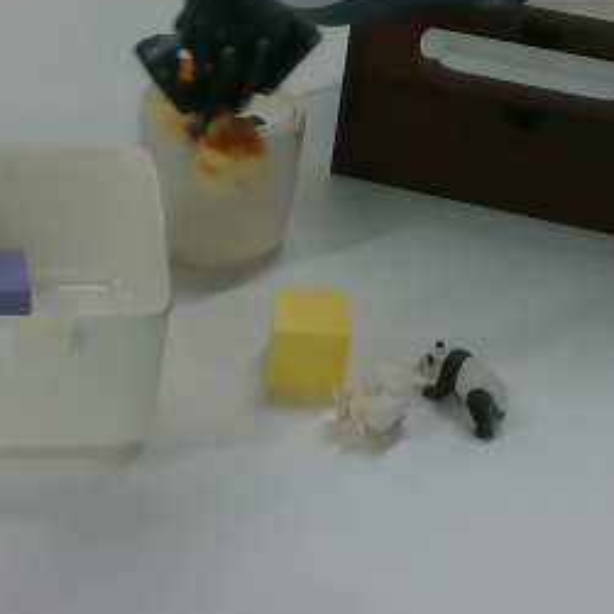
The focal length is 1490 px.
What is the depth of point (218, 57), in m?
0.956
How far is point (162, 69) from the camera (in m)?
0.947
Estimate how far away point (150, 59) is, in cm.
94.6
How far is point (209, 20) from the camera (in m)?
0.938
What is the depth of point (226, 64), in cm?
96.7
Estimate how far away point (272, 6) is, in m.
0.913
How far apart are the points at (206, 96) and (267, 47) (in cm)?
5.4
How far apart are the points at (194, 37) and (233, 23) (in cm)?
3.5
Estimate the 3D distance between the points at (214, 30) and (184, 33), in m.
0.019
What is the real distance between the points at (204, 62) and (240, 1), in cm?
7.1
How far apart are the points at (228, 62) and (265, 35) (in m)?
0.030
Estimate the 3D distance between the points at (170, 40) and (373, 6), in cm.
23.9
